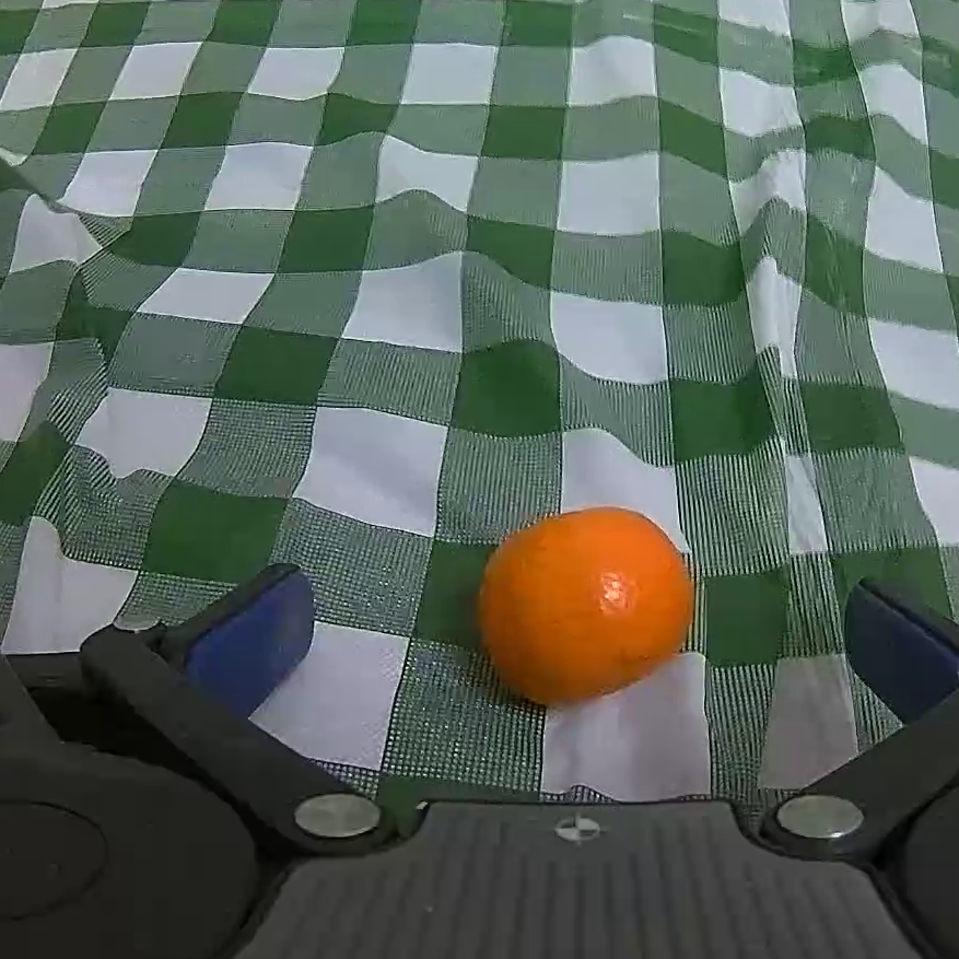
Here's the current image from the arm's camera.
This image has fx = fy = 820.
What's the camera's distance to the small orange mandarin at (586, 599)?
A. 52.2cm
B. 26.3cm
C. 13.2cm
C
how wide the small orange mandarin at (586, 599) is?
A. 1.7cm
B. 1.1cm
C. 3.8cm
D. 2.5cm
C
